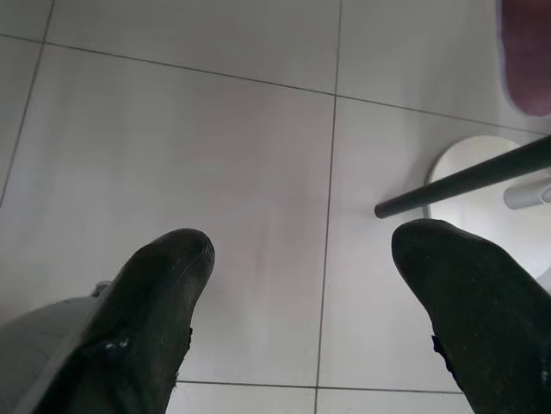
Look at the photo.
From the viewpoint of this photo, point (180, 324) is 3.1 inches away.
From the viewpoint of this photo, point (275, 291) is 23.7 inches away.
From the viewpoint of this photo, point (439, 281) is 3.2 inches away.
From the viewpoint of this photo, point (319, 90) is 27.9 inches away.
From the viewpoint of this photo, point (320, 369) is 23.4 inches away.
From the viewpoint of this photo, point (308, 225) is 25.1 inches away.
